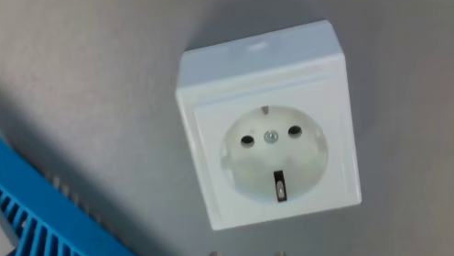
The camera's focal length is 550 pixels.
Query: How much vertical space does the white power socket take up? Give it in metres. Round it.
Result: 0.05 m
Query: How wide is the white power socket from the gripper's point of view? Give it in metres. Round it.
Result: 0.06 m
